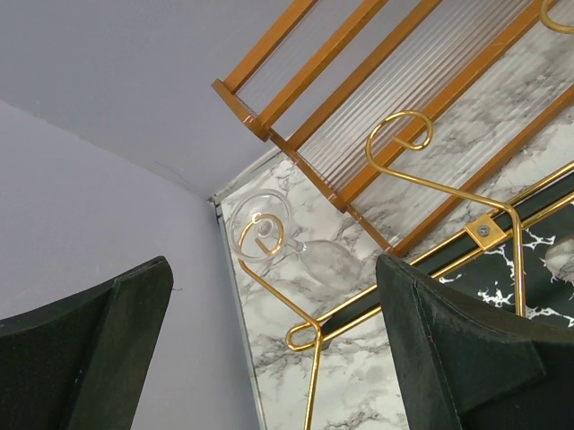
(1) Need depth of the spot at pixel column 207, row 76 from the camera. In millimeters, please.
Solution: About 576 mm.
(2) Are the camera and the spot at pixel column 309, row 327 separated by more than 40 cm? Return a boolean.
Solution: False
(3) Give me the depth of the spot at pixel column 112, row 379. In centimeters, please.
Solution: I'd say 9.9 cm.
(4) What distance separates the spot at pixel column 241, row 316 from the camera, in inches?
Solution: Approximately 25.7 in.
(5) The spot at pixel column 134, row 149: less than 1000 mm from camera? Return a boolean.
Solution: True
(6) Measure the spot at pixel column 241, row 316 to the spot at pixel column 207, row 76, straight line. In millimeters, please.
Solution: Approximately 426 mm.
